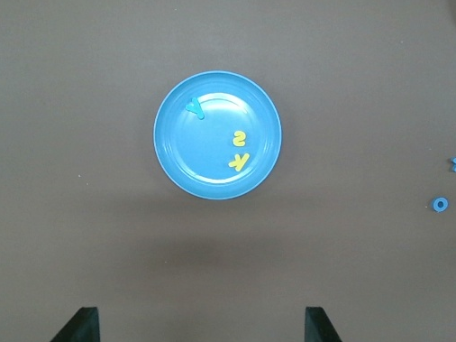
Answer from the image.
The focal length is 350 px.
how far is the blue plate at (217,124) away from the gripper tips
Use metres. around 0.419 metres
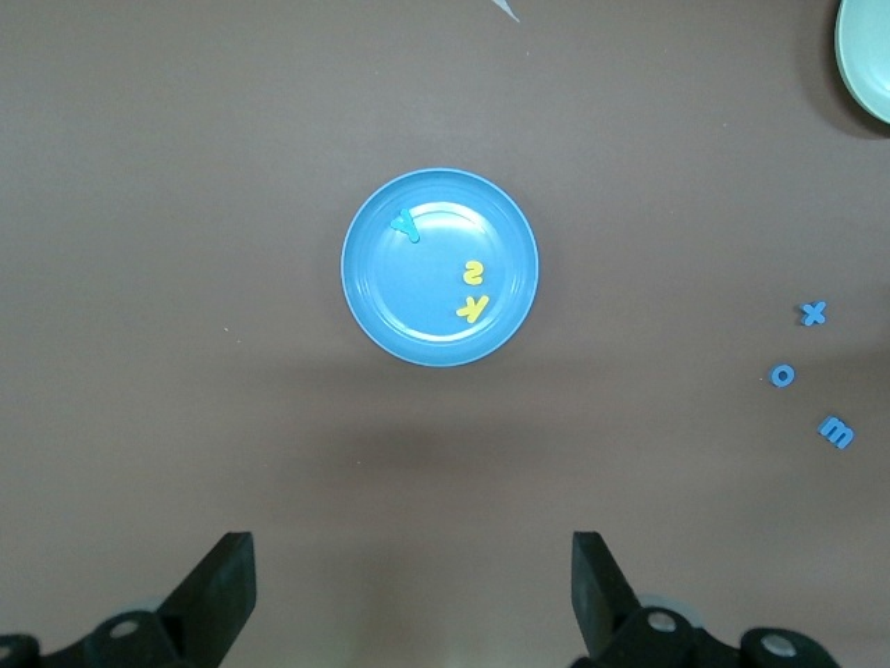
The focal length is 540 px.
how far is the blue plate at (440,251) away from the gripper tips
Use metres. around 0.419 metres
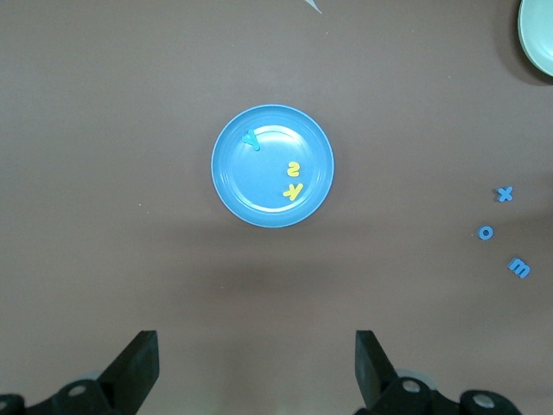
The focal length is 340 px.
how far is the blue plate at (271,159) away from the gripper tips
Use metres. around 0.417 metres
